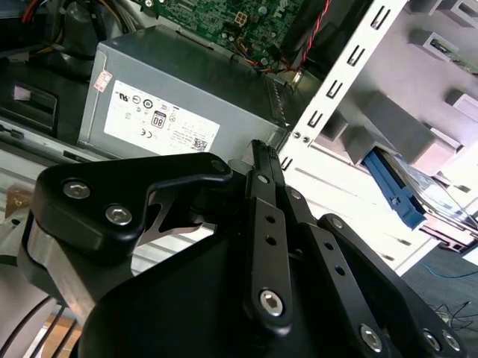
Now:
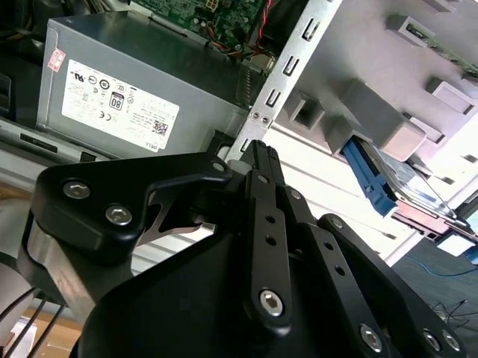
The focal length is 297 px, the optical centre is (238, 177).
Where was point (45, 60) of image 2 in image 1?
[91, 81]
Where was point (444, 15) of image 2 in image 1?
[467, 30]
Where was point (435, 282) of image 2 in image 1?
[439, 283]
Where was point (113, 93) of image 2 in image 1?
[155, 112]
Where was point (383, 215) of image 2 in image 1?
[412, 228]
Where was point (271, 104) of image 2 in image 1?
[313, 125]
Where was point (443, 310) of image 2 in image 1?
[446, 312]
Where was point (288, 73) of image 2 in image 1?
[331, 96]
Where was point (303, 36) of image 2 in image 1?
[348, 62]
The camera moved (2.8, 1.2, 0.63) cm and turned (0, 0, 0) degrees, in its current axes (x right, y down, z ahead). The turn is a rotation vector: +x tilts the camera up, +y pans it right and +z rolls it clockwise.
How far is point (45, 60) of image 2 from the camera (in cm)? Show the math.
Same point in image 1: (91, 81)
Lens distortion: small
Corrected for the turn = (91, 81) rotated by (0, 0, 0) degrees = (91, 81)
Parallax in x = 91 - 45 = 46 px
Pixels from centre = 91 - 238 = -147 px
Depth = (focal length · move right - pixels from centre · move ahead) / parallax = (297 · 2.8 - (-147) · 0.63) / 46 = (831.6 - (-92.61)) / 46 = 924.21 / 46 = 20.1 cm
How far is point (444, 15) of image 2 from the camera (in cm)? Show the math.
Same point in image 1: (467, 30)
Lens distortion: small
Corrected for the turn = (467, 30) rotated by (0, 0, 0) degrees = (467, 30)
Parallax in x = 467 - 444 = 23 px
Pixels from centre = 467 - 238 = 229 px
Depth = (focal length · move right - pixels from centre · move ahead) / parallax = (297 · 2.8 - 229 · 0.63) / 23 = (831.6 - 144.27) / 23 = 687.33 / 23 = 29.9 cm
